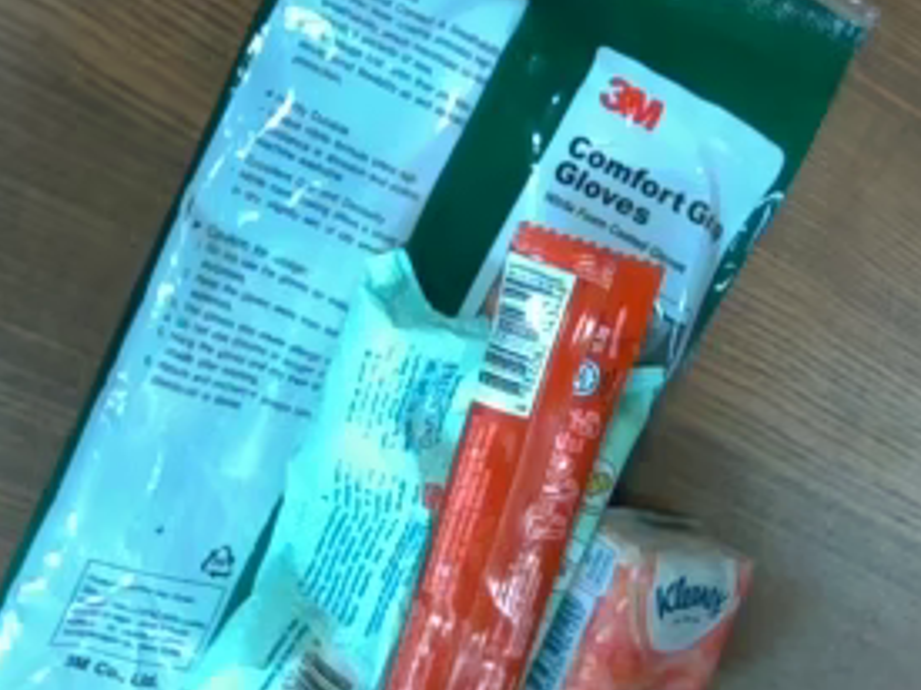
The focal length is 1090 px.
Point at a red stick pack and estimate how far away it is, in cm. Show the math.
Pixel: (577, 289)
Edge pixels: (448, 495), (566, 533)
Span in pixels = sqrt((566 - 448)^2 + (533 - 495)^2) = 124 px
Actual span ≈ 2.6 cm
Distance from the camera = focal length * actual span / span in pixels = 1090 * 2.6 / 124 = 22.9 cm
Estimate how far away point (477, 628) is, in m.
0.23
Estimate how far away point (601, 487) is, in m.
0.25
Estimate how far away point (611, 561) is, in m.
0.25
